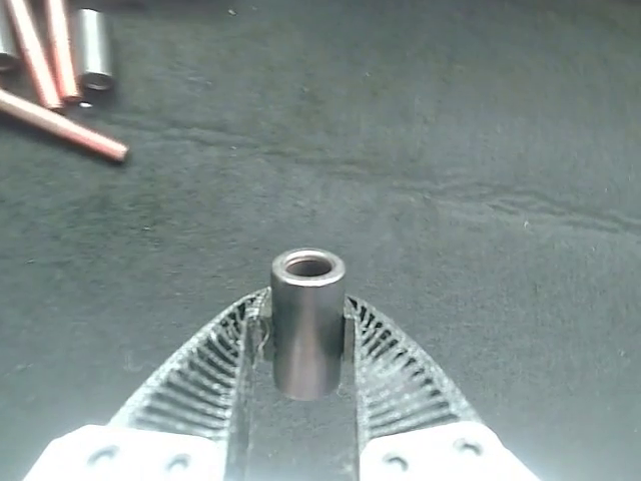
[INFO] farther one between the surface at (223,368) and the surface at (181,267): the surface at (181,267)
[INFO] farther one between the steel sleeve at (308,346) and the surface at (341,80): the surface at (341,80)
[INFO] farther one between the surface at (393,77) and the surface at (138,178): the surface at (393,77)
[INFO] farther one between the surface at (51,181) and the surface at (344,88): the surface at (344,88)
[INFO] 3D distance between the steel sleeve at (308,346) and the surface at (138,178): 161 millimetres
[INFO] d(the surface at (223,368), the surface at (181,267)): 143 millimetres
